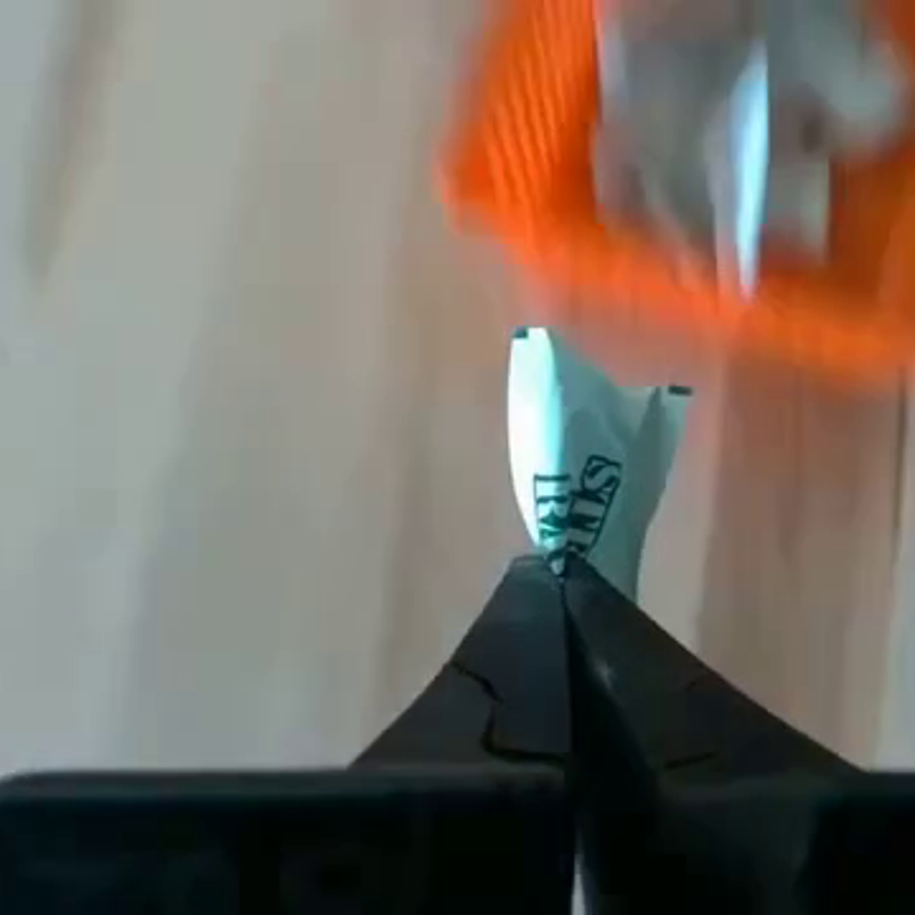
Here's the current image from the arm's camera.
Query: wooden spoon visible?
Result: No.
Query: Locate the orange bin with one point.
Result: (789, 179)
